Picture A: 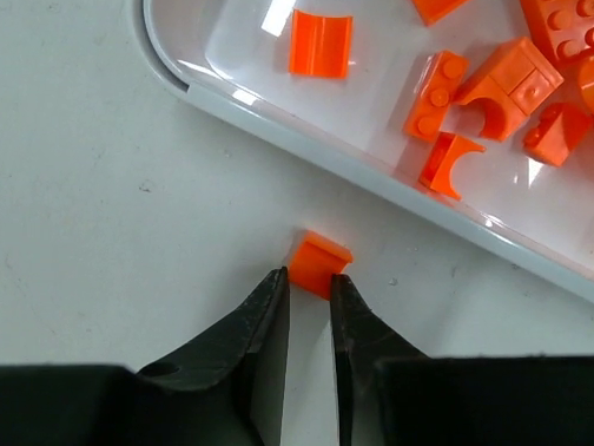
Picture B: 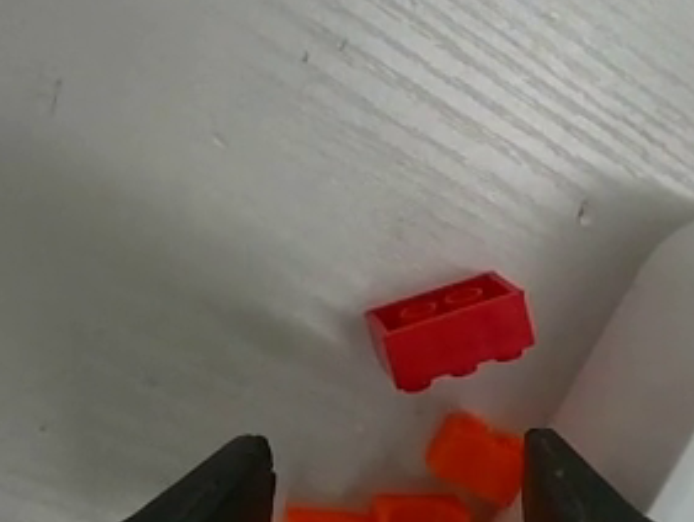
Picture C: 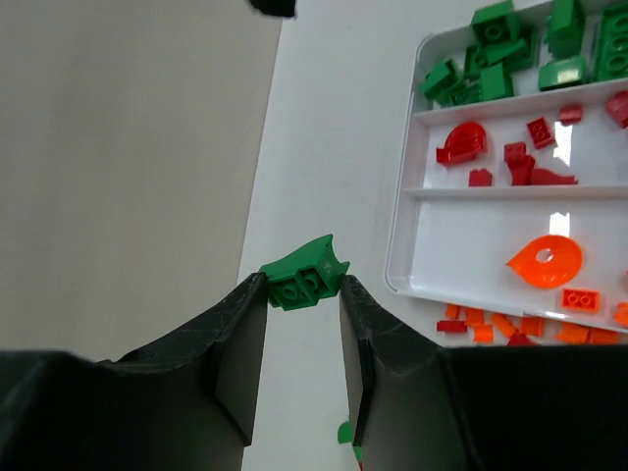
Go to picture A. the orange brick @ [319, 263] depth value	5.6 inches
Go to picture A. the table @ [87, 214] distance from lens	5.9 inches
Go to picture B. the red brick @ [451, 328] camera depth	6.3 inches
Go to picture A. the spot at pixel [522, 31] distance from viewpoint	4.9 inches
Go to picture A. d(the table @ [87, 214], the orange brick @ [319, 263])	3.0 inches
